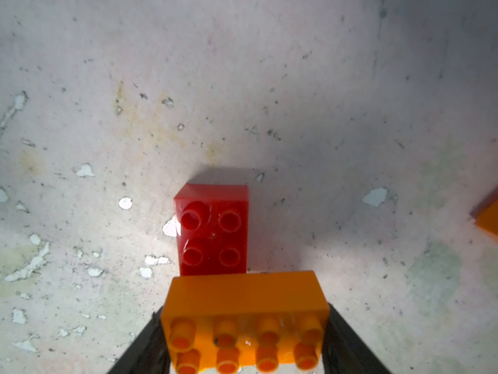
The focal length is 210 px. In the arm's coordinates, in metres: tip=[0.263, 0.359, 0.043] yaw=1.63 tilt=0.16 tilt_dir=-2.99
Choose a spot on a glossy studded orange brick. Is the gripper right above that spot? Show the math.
Glossy studded orange brick: at (246, 298)
Going straight down, the gripper lands at: (241, 311)
Offset right in the picture ~ 0.002 m
Offset up in the picture ~ 0.015 m
Picture right, in the arm's axes = (cos(yaw), sin(yaw)) = (cos(1.63), sin(1.63)) = (-0.059, 0.998)
Picture up, in the arm's axes = (-sin(yaw), cos(yaw)) = (-0.998, -0.059)
Move = offset right * picture right + offset up * picture up = 0.002 * (-0.059, 0.998) + 0.015 * (-0.998, -0.059) = (-0.015, 0.001) m
Goal = tip + move = (0.263, 0.359) + (-0.015, 0.001) = (0.248, 0.360) m
Length of the move = sqrt((-0.015)**2 + 0.001**2) = 0.015 m
Lined up (within 0.02 m)? 0.015 < 0.02, so yes
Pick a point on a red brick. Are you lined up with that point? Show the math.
Red brick: at (213, 231)
Going straight down, the gripper lands at: (241, 311)
Offset right in the picture ~ -0.012 m
Offset up in the picture ~ 0.035 m
Picture right, in the arm's axes = (cos(yaw), sin(yaw)) = (cos(1.63), sin(1.63)) = (-0.059, 0.998)
Picture up, in the arm's axes = (-sin(yaw), cos(yaw)) = (-0.998, -0.059)
Move = offset right * picture right + offset up * picture up = -0.012 * (-0.059, 0.998) + 0.035 * (-0.998, -0.059) = (-0.034, -0.014) m
Goal = tip + move = (0.263, 0.359) + (-0.034, -0.014) = (0.229, 0.345) m
Length of the move = sqrt((-0.034)**2 + (-0.014)**2) = 0.037 m
Lined up (within 0.02 m)? 0.037 >= 0.02, so no
